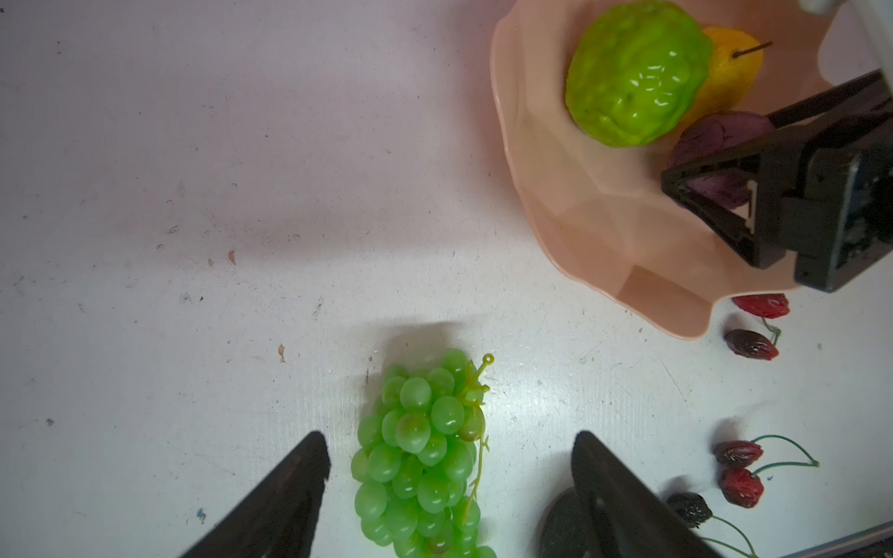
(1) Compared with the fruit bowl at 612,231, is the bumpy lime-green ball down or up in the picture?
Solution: up
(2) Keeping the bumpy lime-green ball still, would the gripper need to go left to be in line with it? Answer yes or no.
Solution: No
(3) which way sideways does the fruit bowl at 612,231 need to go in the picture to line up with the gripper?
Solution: left
